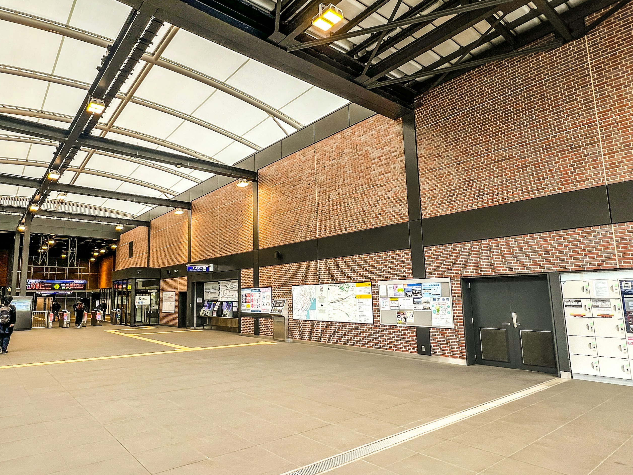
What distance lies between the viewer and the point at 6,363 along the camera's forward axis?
27.1 feet

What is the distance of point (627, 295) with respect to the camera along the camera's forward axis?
753cm

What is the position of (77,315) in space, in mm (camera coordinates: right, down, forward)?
(-14777, 4836, 21584)

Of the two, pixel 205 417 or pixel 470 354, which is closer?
pixel 205 417

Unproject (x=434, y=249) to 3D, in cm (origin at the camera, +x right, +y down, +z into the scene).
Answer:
(274, 32, 992)

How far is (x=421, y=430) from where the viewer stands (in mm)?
4499

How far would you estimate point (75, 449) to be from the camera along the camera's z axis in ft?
11.3

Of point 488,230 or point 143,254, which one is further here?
point 143,254

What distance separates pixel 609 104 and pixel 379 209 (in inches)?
196

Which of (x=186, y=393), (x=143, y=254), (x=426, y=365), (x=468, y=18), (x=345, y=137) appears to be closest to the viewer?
(x=186, y=393)

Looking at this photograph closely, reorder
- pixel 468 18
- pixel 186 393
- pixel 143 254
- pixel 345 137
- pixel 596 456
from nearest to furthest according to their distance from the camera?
pixel 596 456 < pixel 186 393 < pixel 468 18 < pixel 345 137 < pixel 143 254

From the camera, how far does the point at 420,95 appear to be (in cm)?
1052

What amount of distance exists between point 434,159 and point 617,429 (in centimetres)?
665

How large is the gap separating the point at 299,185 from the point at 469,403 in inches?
369

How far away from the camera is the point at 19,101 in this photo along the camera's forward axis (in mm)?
10037

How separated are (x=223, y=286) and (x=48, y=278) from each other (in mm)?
23116

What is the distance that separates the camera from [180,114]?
11.8 m

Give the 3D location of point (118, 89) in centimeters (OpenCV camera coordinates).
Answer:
(-505, -373, 917)

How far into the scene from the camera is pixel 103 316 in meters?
29.1

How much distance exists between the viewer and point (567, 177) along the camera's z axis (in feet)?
26.8

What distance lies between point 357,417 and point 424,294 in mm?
5519

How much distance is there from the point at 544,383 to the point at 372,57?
685 cm

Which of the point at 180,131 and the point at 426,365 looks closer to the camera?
the point at 426,365
